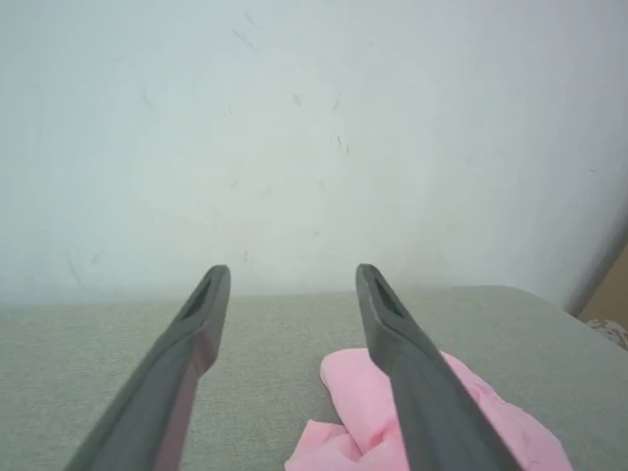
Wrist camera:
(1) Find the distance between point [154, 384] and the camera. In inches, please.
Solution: 2.5
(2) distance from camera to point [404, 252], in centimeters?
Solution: 65.2
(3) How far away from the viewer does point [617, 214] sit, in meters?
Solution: 0.821
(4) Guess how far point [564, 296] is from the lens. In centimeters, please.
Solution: 91.5
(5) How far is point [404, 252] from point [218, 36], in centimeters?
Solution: 48.8
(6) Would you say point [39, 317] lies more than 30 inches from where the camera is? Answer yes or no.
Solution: No
